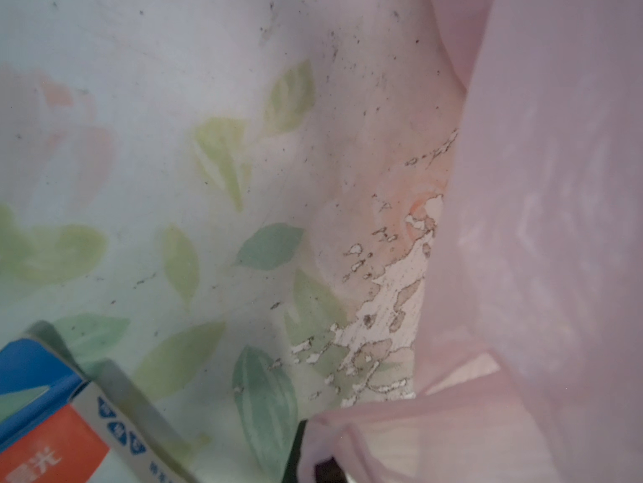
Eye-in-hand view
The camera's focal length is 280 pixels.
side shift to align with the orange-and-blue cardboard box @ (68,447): Left: 68 mm.
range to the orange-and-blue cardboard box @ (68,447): 79 mm.
